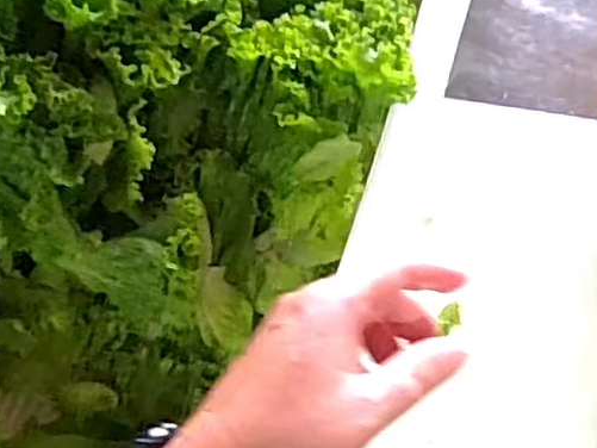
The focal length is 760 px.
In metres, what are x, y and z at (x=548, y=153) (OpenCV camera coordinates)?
(0.201, -0.056, 0.589)

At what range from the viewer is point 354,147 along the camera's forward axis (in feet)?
1.388

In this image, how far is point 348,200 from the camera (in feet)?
1.326

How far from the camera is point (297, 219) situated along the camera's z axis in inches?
17.42

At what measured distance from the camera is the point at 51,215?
1.307 ft

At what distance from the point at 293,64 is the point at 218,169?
8.1 centimetres

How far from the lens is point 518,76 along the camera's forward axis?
63.6 centimetres

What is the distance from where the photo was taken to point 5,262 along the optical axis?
0.473 m

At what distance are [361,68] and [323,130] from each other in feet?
0.130

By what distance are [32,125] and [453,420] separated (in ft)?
1.074

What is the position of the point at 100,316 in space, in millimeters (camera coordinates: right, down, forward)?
(-124, 59, 497)

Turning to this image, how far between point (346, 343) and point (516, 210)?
337mm

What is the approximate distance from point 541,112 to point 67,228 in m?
0.386

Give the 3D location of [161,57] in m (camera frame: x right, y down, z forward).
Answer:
(-0.069, -0.086, 0.399)

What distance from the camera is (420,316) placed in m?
0.324

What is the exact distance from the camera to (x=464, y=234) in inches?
22.32

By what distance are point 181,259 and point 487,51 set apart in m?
0.363

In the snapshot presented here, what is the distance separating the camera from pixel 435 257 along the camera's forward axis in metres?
0.557
